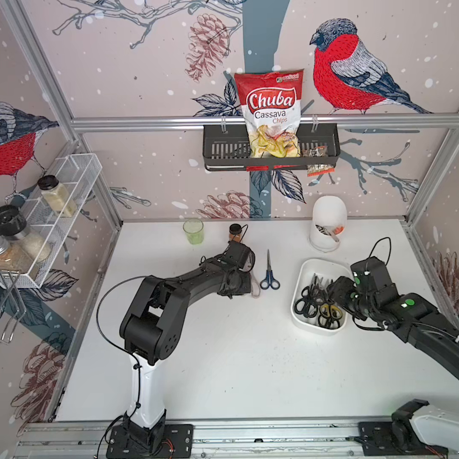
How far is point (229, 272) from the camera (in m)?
0.736
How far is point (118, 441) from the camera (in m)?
0.744
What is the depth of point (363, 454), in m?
0.732
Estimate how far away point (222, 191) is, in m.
1.194
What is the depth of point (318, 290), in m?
1.000
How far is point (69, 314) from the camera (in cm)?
96.5
